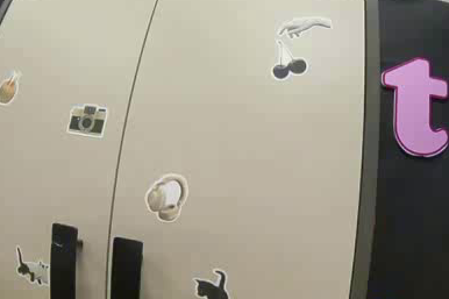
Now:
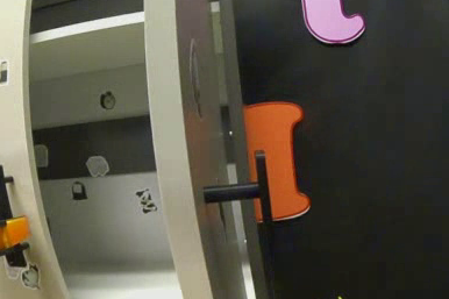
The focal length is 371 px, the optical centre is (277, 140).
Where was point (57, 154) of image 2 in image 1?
hidden
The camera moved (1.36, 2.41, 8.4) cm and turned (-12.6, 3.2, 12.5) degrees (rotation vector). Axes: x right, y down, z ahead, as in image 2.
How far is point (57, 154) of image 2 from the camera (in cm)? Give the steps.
Match in image 1: hidden, so can't triangulate
Estimated depth ≈ 57.2 cm
